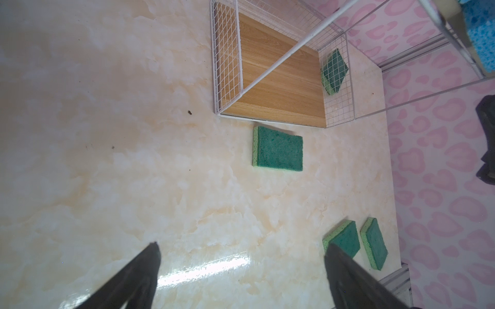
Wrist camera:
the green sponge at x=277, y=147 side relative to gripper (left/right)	Right
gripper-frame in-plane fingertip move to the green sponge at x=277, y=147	Right by 6.7 centimetres / down by 5.0 centimetres
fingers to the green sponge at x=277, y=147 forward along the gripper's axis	23.5 centimetres
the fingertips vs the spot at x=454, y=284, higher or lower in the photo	Higher
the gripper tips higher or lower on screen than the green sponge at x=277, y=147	Lower
